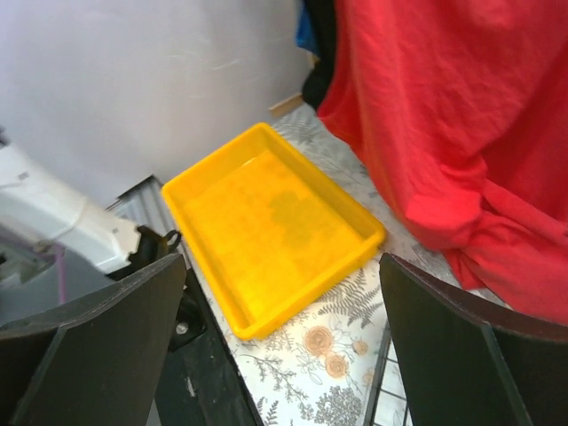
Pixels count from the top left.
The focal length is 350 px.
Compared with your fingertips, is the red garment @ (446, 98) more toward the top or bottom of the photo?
The red garment @ (446, 98) is closer to the top edge than the fingertips.

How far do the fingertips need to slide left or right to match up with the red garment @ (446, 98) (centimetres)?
Around 17.6 centimetres to the right.

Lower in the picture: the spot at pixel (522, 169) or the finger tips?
The finger tips are lower in the picture.

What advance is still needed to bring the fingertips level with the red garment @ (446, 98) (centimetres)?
About 25.8 centimetres, forward only.

